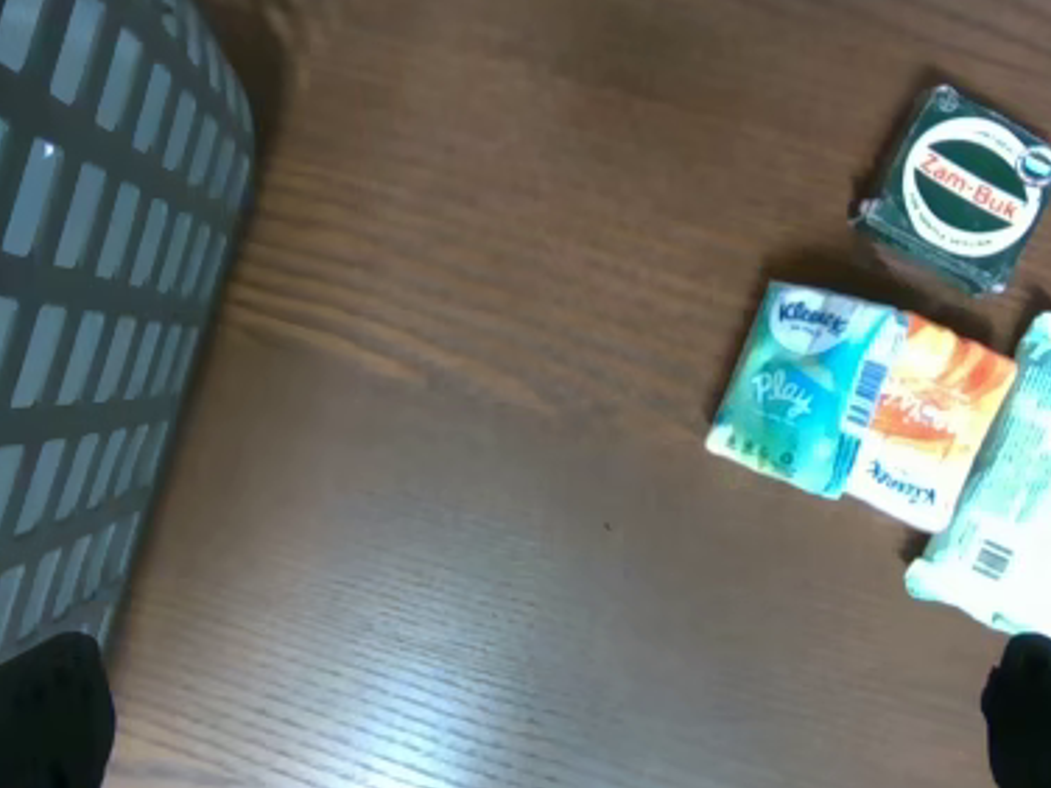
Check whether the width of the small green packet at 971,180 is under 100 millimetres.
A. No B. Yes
B
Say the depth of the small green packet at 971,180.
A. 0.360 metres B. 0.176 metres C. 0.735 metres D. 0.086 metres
A
